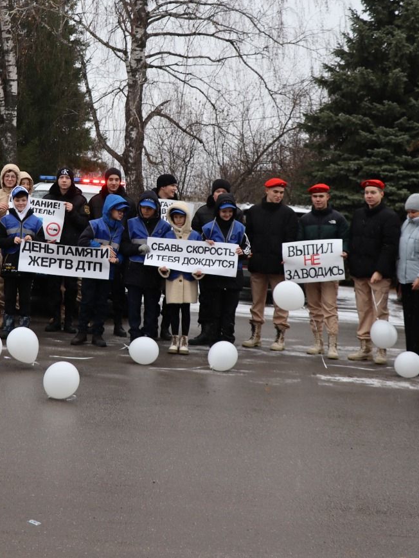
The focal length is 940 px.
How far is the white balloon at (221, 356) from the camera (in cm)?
993.8
